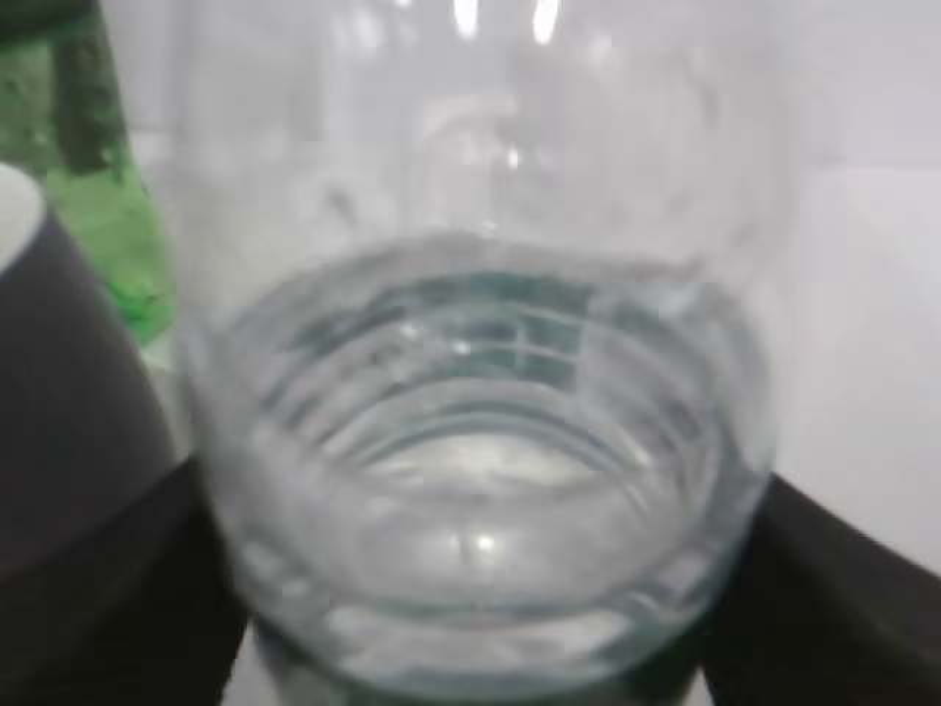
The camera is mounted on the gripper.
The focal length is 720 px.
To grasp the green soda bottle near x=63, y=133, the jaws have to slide left.
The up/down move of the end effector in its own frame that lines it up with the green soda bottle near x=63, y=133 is 1.6 in up.
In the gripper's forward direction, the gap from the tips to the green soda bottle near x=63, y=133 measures 3.6 in.
